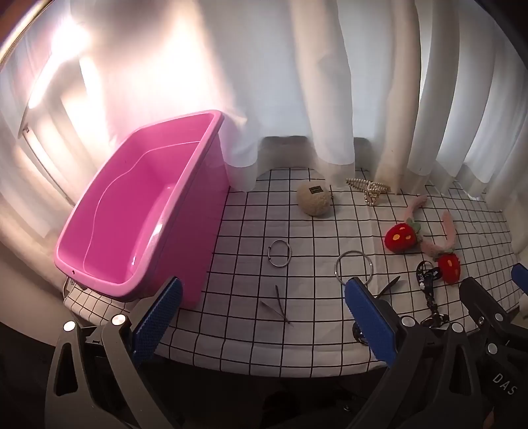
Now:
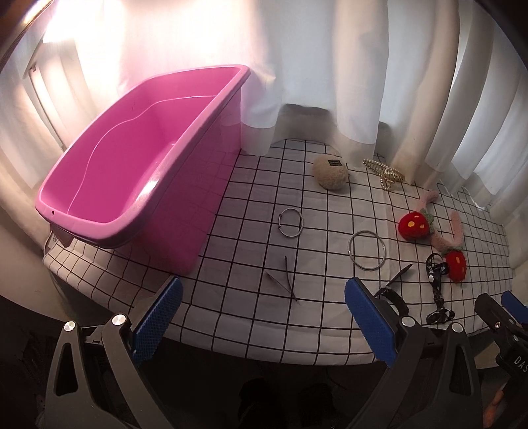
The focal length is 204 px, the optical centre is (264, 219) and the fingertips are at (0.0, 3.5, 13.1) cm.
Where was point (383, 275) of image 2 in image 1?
[371, 290]
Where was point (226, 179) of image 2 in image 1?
[218, 218]
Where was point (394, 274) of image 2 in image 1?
[382, 288]
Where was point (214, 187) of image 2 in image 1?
[209, 228]
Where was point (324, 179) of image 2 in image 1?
[307, 207]
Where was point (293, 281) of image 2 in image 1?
[285, 306]
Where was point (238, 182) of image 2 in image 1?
[230, 220]
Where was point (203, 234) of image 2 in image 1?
[203, 272]
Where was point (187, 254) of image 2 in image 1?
[191, 290]
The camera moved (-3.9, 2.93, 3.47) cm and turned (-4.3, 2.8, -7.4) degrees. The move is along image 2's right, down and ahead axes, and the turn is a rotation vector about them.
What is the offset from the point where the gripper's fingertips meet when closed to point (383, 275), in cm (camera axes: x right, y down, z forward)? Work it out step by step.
Match in image 1: (371, 290)
Lens distortion: too large to triangulate
Depth ≈ 27.4 cm
Right of the camera ≈ 18.8 cm
Down from the camera ≈ 8.9 cm
Offset = (right, down, depth) - fingertips = (18.8, 8.9, 27.4) - (0.0, 3.5, 13.1) = (18.8, 5.4, 14.3) cm
Between the fingers? no
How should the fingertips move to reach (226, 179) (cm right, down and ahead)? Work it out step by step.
Match in image 1: (218, 218)
Lens distortion: small
Corrected for the turn = (218, 218) rotated by (4.3, -2.8, 7.4) degrees = (209, 196)
Parallax in x = 209 - 226 = -17 px
Pixels from centre = 209 - 264 = -55 px
Depth = (focal length · move right - pixels from centre · move ahead) / parallax = (204 · (-3.9) - (-55) · 3.47) / (-17) = (-795.6 - (-190.85)) / (-17) = -604.75 / (-17) = 35.6 cm
Right of the camera ≈ -6.9 cm
Down from the camera ≈ -7.3 cm
Offset = (right, down, depth) - fingertips = (-6.9, -7.3, 35.6) - (0.0, 3.5, 13.1) = (-6.9, -10.8, 22.5) cm
Between the fingers? no
